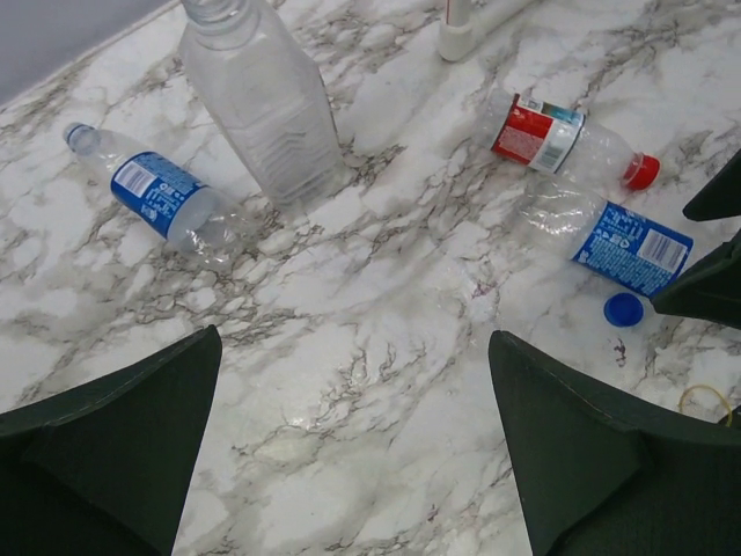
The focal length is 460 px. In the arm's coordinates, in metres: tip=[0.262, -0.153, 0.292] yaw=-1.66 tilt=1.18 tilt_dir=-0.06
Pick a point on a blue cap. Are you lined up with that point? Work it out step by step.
Blue cap: at (623, 307)
Spot straight below the gripper: (388, 396)
Gap right in the picture ~ 0.213 m
Gap up in the picture ~ 0.074 m
Picture right, in the arm's axes = (cos(yaw), sin(yaw)) = (cos(-1.66), sin(-1.66)) = (-0.089, -0.996)
Picture up, in the arm's axes = (-sin(yaw), cos(yaw)) = (0.996, -0.089)
Move = gap right * picture right + gap up * picture up = 0.213 * (-0.089, -0.996) + 0.074 * (0.996, -0.089) = (0.055, -0.219) m
Target = tip + move = (0.262, -0.153) + (0.055, -0.219) = (0.317, -0.372) m
Length of the move = sqrt(0.055**2 + (-0.219)**2) = 0.226 m
Lined up (within 0.02 m)? 0.226 >= 0.02, so no
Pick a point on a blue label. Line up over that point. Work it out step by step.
Blue label: at (631, 249)
Spot straight below the gripper: (388, 396)
Gap right in the picture ~ 0.207 m
Gap up in the picture ~ 0.113 m
Picture right, in the arm's axes = (cos(yaw), sin(yaw)) = (cos(-1.66), sin(-1.66)) = (-0.089, -0.996)
Picture up, in the arm's axes = (-sin(yaw), cos(yaw)) = (0.996, -0.089)
Move = gap right * picture right + gap up * picture up = 0.207 * (-0.089, -0.996) + 0.113 * (0.996, -0.089) = (0.094, -0.216) m
Target = tip + move = (0.262, -0.153) + (0.094, -0.216) = (0.356, -0.369) m
Length of the move = sqrt(0.094**2 + (-0.216)**2) = 0.236 m
Lined up before the move (within 0.02 m)? 0.236 >= 0.02, so no
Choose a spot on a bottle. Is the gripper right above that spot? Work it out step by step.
Bottle: at (258, 83)
Spot straight below the gripper: (388, 396)
Gap right in the picture ~ -0.076 m
Gap up in the picture ~ 0.190 m
Picture right, in the arm's axes = (cos(yaw), sin(yaw)) = (cos(-1.66), sin(-1.66)) = (-0.089, -0.996)
Picture up, in the arm's axes = (-sin(yaw), cos(yaw)) = (0.996, -0.089)
Move = gap right * picture right + gap up * picture up = -0.076 * (-0.089, -0.996) + 0.190 * (0.996, -0.089) = (0.196, 0.059) m
Target = tip + move = (0.262, -0.153) + (0.196, 0.059) = (0.458, -0.094) m
Length of the move = sqrt(0.196**2 + 0.059**2) = 0.205 m
Lined up (within 0.02 m)? 0.205 >= 0.02, so no
